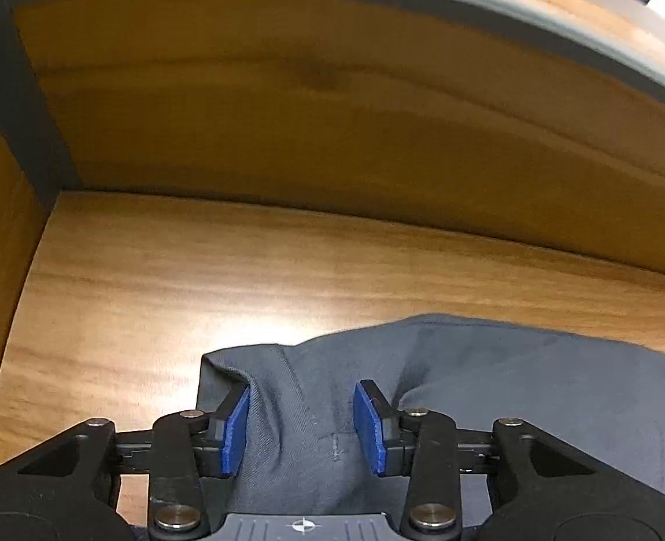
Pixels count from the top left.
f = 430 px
Depth estimate for the spot at (446, 393), please. In inches, please. Answer in JSON.
Answer:
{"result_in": 7.2}
Between the spot at (66, 146) and the spot at (512, 285), which is nearer the lens? Answer in JSON.
Answer:
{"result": "spot at (66, 146)"}
camera distance: the spot at (233, 56) less than the spot at (502, 206)? Answer in JSON.
Answer:
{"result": true}
From this vantage point, how far off is the spot at (200, 392) (inches)? Answer in JSON.
Answer:
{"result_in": 6.8}
Could you work out the distance between the spot at (233, 56) and the spot at (512, 285) (inches)? Answer in JSON.
Answer:
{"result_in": 7.1}
I want to know how far the spot at (408, 121) is from the camera. In inches, please. Answer in JSON.
Answer:
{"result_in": 6.9}
